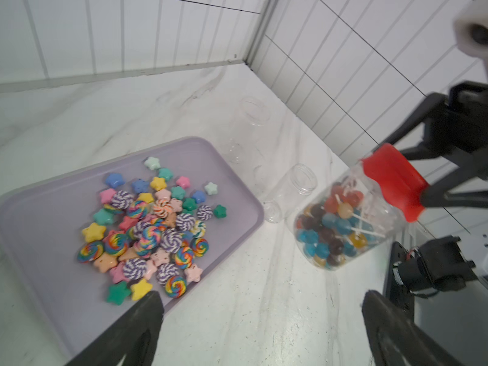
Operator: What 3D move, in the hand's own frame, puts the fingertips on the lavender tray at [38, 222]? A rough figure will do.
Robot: Left: 26 centimetres, down: 6 centimetres, forward: 13 centimetres
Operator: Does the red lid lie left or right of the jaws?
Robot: Right
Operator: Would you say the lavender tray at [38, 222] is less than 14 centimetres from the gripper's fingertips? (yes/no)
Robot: No
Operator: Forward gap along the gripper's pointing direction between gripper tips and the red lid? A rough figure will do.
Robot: 9 centimetres
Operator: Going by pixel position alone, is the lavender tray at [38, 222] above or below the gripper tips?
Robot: Above
